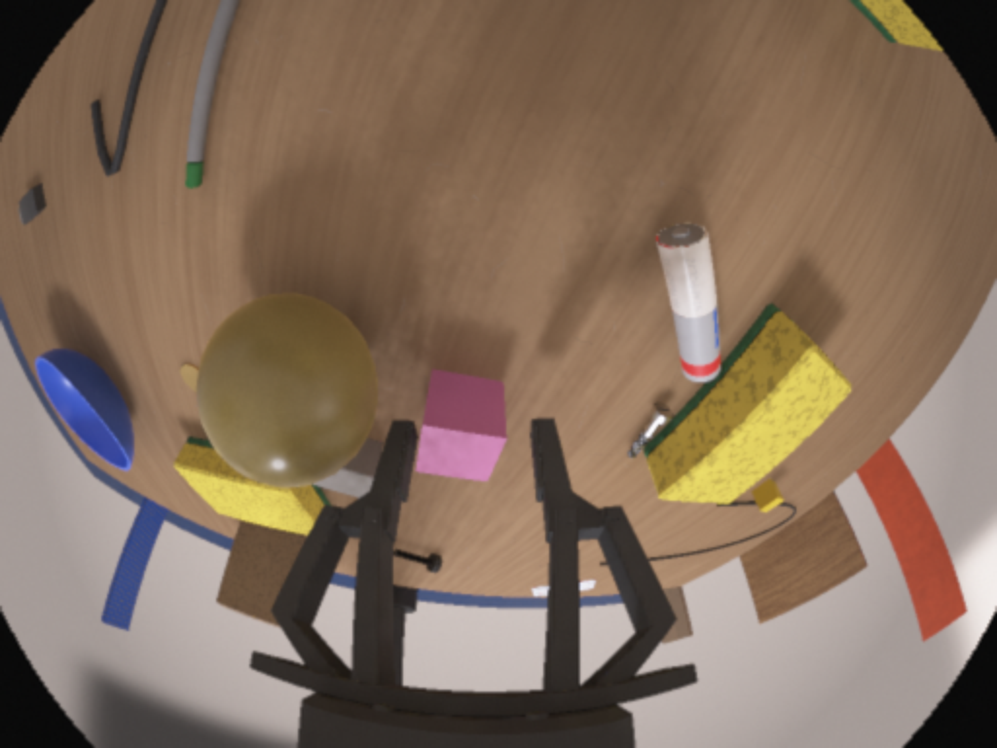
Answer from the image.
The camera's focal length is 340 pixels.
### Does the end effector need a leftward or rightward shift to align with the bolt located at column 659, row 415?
right

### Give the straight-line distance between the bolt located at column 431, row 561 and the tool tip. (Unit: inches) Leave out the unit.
8.6

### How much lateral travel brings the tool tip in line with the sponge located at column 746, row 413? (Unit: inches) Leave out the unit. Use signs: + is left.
-4.7

